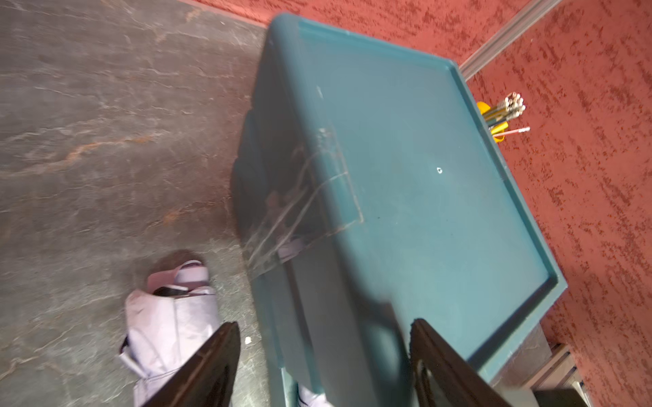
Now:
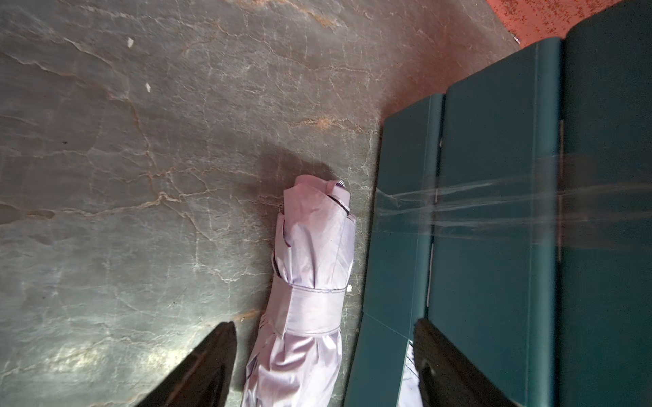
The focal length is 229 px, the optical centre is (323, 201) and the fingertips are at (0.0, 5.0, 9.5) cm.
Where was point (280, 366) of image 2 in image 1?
out of view
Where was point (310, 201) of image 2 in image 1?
[137, 305]
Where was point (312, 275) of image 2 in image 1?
[160, 362]
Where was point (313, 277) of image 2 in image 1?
[161, 364]
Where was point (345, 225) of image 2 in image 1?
[178, 306]
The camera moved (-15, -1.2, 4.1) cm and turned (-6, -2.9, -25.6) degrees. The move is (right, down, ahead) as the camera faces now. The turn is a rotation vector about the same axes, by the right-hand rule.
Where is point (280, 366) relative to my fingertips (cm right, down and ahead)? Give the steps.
Match in image 1: out of view, so can't triangulate
Depth by eye: about 14.5 cm
Right of the camera: about -2.7 cm
Down from the camera: about 9.8 cm
From the fingertips = (right, down, depth) - fingertips = (-2.7, 9.8, 14.5) - (0.0, 5.0, 9.5) = (-2.7, 4.8, 5.0) cm
Would the fingertips close on that exact spot? no
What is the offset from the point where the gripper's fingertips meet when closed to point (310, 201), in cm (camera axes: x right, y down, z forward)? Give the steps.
Match in image 1: (137, 305)
Lens distortion: small
With the camera's turn undone = (137, 305) rotated by (6, 2.9, 25.6) degrees = (139, 193)
Parallax in x = 139 - 310 = -171 px
Pixels from centre = 139 - 323 = -184 px
Depth = (focal length * move right - pixels from centre * move ahead) / parallax = (229 * (-15) - (-184) * 4.1) / (-171) = (-3435 - (-754.4)) / (-171) = -2680.6 / (-171) = 15.7 cm
Right of the camera = (x - centre x) * depth / focal length = (310 - 323) * 15.7 / 229 = -0.9 cm
Down from the camera = (y - centre y) * depth / focal length = (201 - 201) * 15.7 / 229 = 0.0 cm
From the fingertips = (right, down, depth) - fingertips = (-0.9, 0.0, 15.7) - (0.0, 5.0, 9.5) = (-0.9, -5.0, 6.2) cm
Would the fingertips close on that exact spot? no
